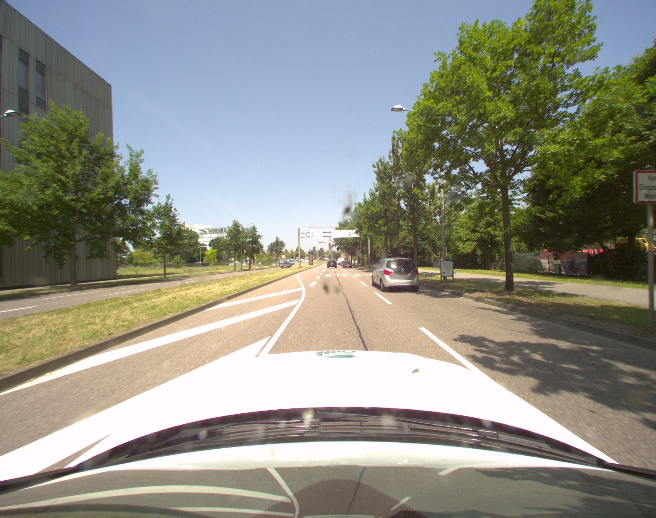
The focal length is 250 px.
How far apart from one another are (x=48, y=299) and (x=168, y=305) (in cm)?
1128

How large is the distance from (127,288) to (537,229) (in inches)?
1167

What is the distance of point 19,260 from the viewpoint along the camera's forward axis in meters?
20.7

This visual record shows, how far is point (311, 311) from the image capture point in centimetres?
716

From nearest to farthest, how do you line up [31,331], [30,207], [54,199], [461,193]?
[31,331], [461,193], [30,207], [54,199]

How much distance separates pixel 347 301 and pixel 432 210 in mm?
11561

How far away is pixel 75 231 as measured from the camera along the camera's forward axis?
18793 millimetres

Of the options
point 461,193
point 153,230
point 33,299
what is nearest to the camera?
point 461,193

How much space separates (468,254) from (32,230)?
4040 cm

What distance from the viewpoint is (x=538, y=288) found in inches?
397

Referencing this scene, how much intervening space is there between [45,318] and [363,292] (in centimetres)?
1021

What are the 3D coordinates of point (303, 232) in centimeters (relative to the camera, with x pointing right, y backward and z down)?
(-520, -4347, -433)

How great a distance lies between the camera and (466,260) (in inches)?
1280

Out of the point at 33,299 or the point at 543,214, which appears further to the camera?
the point at 543,214

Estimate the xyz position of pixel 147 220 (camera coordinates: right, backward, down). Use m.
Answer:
(-17.14, -22.69, -3.37)

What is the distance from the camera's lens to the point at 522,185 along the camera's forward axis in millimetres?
10320

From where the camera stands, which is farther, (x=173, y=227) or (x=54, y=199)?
(x=173, y=227)

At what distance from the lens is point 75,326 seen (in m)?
5.36

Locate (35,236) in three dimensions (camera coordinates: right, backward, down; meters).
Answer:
(-19.20, -15.87, -1.35)

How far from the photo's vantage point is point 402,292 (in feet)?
36.7

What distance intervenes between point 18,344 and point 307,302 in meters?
6.50

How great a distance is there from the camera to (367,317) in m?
6.51
